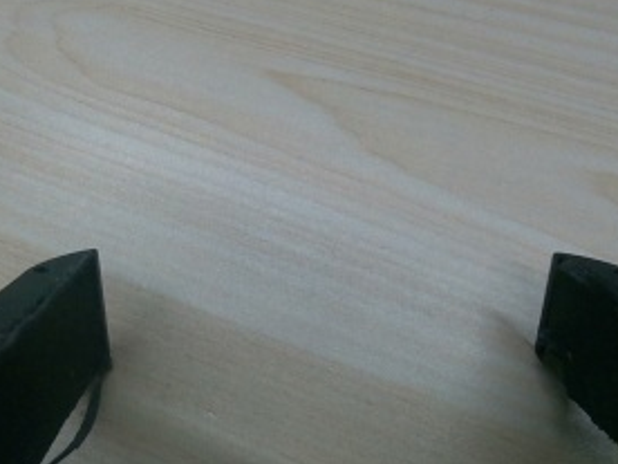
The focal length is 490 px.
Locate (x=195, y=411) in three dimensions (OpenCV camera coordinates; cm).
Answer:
(-2.2, 3.5, 9.2)

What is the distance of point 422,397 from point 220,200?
62mm

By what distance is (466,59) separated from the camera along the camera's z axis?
0.469 ft

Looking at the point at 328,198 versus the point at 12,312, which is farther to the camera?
the point at 328,198

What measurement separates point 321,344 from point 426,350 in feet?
0.071

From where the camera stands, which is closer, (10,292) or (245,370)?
(10,292)

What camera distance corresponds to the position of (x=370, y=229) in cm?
11.4

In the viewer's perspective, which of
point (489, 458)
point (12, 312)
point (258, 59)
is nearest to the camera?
point (12, 312)

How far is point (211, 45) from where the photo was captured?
0.461ft

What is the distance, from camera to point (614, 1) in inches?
6.25

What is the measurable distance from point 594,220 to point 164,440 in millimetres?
107

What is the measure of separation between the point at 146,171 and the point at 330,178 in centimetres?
4.5

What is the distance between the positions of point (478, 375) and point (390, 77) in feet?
0.271

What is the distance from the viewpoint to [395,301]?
0.346 feet

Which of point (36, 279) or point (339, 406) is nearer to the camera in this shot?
point (36, 279)

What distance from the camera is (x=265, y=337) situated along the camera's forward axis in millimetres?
100

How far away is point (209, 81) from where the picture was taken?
0.439ft

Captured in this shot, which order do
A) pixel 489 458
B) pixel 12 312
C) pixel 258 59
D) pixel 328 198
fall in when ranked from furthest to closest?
1. pixel 258 59
2. pixel 328 198
3. pixel 489 458
4. pixel 12 312

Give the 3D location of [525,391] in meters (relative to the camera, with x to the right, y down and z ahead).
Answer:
(0.043, 0.031, 0.098)

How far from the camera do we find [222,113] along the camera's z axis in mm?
129

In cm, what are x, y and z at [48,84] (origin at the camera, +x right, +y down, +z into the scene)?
(-7.2, -4.1, 13.1)

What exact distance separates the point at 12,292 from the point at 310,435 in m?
0.057

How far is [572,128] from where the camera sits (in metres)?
0.132
